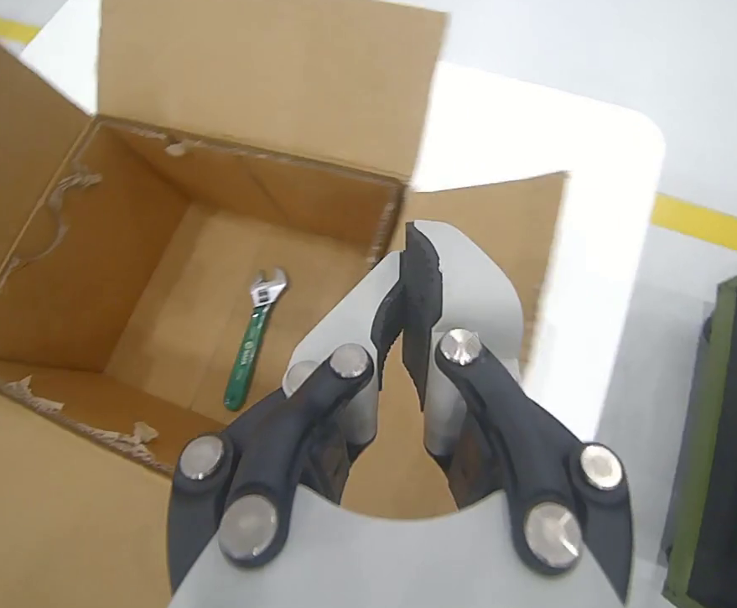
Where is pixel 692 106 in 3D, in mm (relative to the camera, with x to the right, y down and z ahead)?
(972, -587, 1018)

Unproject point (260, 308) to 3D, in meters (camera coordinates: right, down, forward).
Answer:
(-0.117, 0.004, 0.451)

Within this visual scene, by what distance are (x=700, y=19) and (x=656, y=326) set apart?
108.5 cm

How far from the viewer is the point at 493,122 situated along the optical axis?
46.0 cm

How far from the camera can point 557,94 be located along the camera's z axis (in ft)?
1.476

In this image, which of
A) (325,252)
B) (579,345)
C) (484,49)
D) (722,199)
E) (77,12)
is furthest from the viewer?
(484,49)

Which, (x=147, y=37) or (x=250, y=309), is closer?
(x=147, y=37)

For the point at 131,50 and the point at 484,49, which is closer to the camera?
the point at 131,50

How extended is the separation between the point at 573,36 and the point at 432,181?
116.0 centimetres

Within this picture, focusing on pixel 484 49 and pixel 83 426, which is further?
pixel 484 49

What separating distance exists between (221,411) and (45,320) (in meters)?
0.179

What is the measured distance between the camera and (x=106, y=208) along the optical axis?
40.4cm

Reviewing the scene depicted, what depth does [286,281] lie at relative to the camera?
18.17 inches

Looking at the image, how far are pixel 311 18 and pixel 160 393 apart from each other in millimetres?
394

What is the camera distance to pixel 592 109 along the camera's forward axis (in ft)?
1.436

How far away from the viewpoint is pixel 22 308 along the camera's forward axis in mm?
364

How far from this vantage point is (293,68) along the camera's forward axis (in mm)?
290

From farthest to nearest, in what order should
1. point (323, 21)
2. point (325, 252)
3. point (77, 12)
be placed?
1. point (77, 12)
2. point (325, 252)
3. point (323, 21)

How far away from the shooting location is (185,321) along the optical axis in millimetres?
472

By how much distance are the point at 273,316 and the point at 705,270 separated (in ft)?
3.562

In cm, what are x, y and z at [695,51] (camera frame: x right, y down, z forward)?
(104.1, -79.9, 105.0)

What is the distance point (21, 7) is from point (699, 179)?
8.865 feet

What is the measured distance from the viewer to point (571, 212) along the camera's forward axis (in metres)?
0.419
